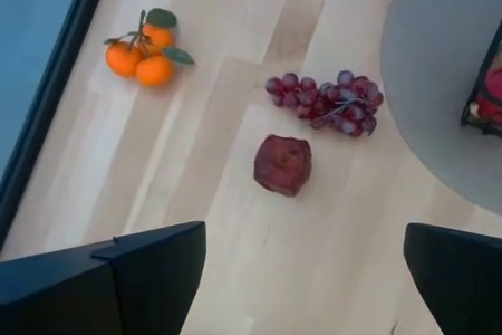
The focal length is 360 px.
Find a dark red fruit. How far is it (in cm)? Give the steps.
Pixel: (282, 161)
Endpoints: (254, 160), (310, 170)
Apparent size = √((310 − 254)² + (170 − 160)²) = 57 px
Real size ≈ 5.6 cm
Depth = focal length × real size ÷ apparent size = 360 × 5.6 ÷ 57 = 35.4 cm
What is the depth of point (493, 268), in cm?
7.7
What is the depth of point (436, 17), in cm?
42.4
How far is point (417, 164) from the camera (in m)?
0.404
